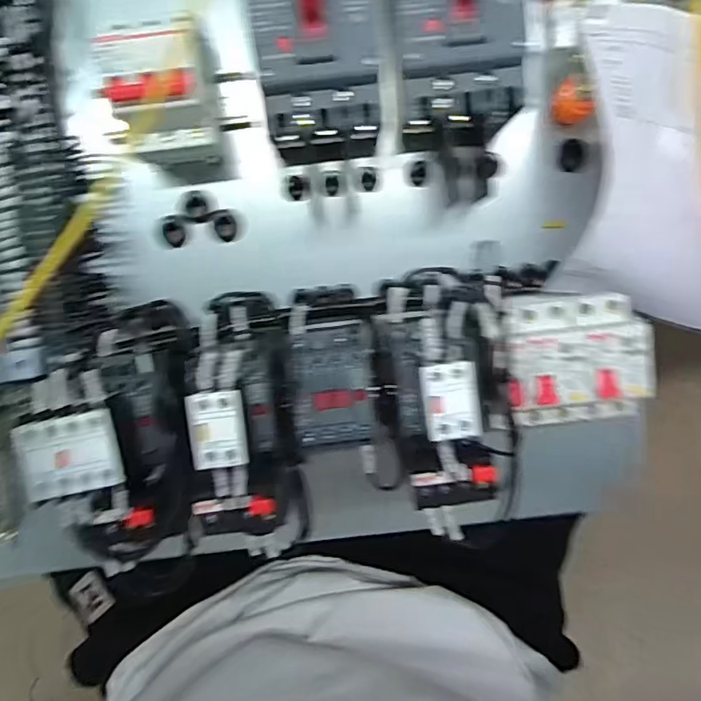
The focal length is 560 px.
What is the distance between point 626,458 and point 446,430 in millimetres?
857

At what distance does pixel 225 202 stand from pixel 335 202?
7.7cm

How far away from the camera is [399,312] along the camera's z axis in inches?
13.77

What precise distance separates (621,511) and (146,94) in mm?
1036

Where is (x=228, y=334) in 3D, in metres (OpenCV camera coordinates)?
(-0.077, -0.010, 0.352)

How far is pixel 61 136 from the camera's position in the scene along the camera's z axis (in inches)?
14.81

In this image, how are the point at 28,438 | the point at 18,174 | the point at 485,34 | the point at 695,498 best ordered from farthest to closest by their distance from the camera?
the point at 695,498 > the point at 18,174 > the point at 485,34 > the point at 28,438

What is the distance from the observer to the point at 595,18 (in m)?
0.341

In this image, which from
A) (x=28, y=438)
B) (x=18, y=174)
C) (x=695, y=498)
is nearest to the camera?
(x=28, y=438)

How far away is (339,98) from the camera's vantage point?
33.2 cm

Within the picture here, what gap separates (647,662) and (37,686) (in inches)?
42.91

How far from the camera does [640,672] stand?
970 millimetres

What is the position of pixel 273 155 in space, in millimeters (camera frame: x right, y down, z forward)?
(-54, -135, 389)

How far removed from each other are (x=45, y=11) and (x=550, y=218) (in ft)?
1.181

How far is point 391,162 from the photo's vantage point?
383 mm

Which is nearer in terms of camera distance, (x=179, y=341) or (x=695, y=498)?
(x=179, y=341)

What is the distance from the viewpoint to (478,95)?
32.8 cm

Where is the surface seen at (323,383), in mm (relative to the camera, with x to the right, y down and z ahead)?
(-15, 19, 319)

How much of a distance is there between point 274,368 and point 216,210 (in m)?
0.133

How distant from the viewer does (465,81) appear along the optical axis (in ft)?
1.076

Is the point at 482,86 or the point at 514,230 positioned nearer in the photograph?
the point at 482,86

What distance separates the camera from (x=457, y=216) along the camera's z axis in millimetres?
397

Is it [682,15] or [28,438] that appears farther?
[682,15]
